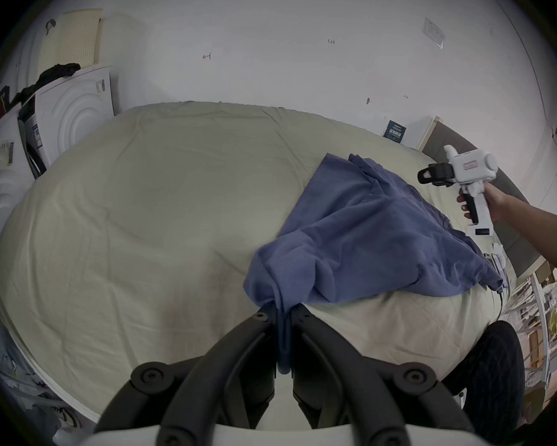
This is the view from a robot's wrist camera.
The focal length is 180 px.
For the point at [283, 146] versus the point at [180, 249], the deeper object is the point at [283, 146].
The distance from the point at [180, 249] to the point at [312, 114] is 977 mm.
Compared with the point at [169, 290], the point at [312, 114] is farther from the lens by 704 mm.
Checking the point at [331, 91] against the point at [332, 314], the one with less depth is the point at [332, 314].
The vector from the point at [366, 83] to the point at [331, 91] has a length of 246 mm.
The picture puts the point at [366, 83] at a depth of 785 mm.
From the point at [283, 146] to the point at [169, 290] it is 417 mm.
